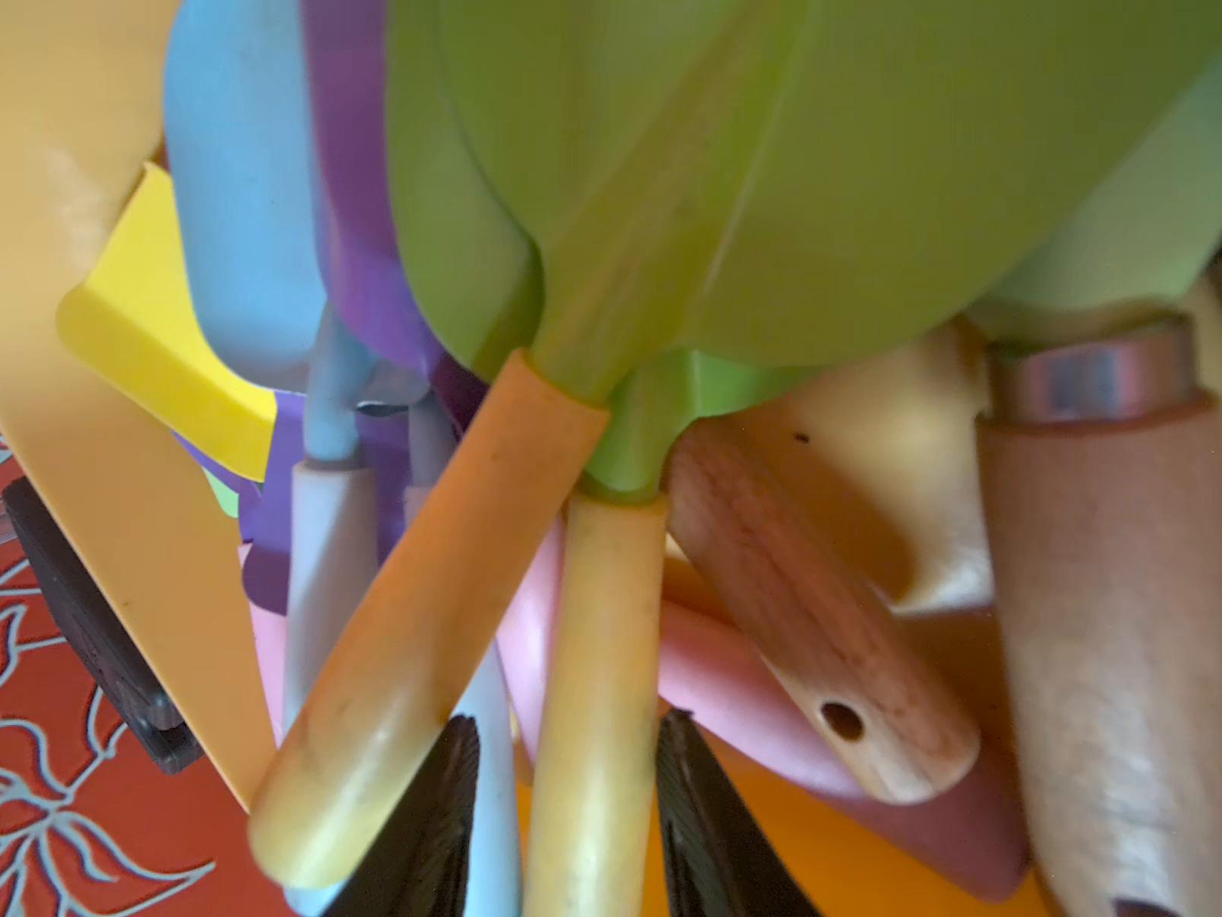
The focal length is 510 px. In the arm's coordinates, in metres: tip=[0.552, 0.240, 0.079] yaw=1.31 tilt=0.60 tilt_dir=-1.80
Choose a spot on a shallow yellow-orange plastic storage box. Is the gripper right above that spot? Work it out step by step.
Shallow yellow-orange plastic storage box: pixel (27, 84)
Spot straight below the gripper: (653, 623)
Error right in the image ≈ -0.140 m
Error up in the image ≈ 0.102 m
Image right, in the arm's axes = (cos(yaw), sin(yaw)) = (cos(1.31), sin(1.31)) = (0.258, 0.966)
Image up, in the arm's axes = (-sin(yaw), cos(yaw)) = (-0.966, 0.258)
Move = error right × image right + error up × image up = -0.140 × (0.258, 0.966) + 0.102 × (-0.966, 0.258) = (-0.135, -0.109) m
New position = tip + move = (0.552, 0.240) + (-0.135, -0.109) = (0.417, 0.131) m
Length of the move = √((-0.135)² + (-0.109)²) = 0.174 m
Lined up (within 0.02 m)? 0.174 ≥ 0.02, so no
